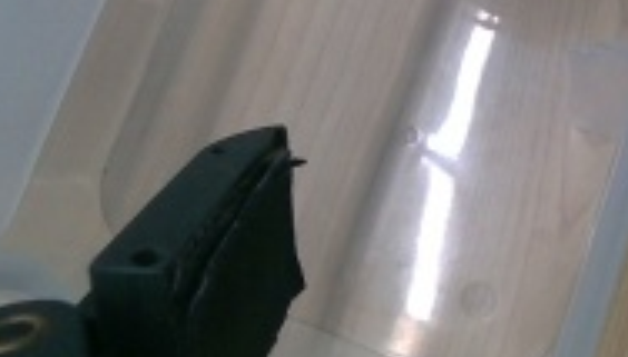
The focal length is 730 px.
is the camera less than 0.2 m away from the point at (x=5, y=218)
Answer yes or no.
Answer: no
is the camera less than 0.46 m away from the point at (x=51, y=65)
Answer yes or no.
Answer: yes
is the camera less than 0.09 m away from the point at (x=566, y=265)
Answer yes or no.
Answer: no
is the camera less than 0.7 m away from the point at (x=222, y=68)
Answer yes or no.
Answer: yes
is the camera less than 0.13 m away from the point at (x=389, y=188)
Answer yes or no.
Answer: no
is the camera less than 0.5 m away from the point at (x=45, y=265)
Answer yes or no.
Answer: yes
